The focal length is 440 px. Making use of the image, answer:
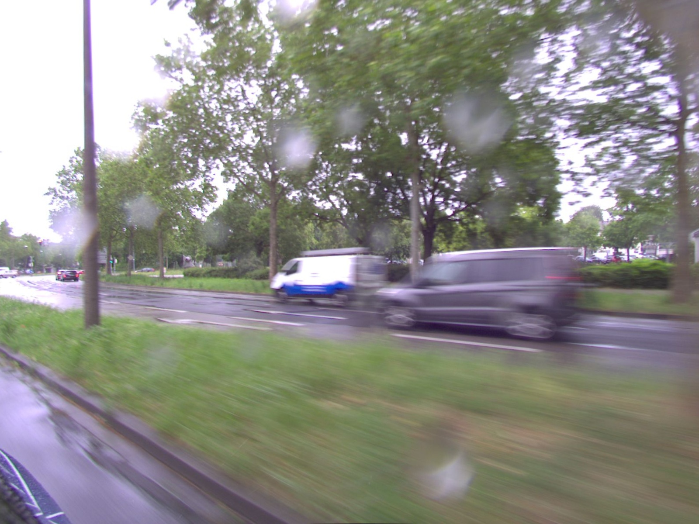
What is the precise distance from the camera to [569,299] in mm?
7763

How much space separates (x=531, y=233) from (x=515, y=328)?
638 inches

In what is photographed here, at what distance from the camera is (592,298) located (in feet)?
24.6

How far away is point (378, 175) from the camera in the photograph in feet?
85.5

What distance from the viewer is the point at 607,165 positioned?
20216 millimetres

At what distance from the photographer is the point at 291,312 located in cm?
1522

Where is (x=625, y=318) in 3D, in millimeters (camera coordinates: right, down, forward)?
(4678, 937, 7220)

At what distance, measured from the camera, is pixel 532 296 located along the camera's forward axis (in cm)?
816

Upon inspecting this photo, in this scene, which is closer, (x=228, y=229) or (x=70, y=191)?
(x=228, y=229)

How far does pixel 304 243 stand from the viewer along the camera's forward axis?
5239cm

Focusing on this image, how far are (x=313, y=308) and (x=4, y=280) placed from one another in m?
86.5

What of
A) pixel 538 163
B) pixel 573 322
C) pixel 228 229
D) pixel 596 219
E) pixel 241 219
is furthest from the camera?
pixel 596 219

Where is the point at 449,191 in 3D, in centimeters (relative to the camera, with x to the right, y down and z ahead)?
(729, -499, 3125)

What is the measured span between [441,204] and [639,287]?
24913 mm

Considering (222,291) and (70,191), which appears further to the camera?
(70,191)

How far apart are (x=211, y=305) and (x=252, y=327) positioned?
799cm

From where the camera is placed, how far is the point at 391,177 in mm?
26919

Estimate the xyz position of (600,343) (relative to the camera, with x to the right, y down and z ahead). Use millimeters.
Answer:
(4371, 1374, 7441)

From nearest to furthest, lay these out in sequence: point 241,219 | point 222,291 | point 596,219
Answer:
point 222,291
point 241,219
point 596,219

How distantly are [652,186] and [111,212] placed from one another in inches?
1712

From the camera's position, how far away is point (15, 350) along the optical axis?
7.68m

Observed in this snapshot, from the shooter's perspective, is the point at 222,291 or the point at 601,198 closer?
the point at 601,198

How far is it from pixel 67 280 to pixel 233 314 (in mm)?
53752
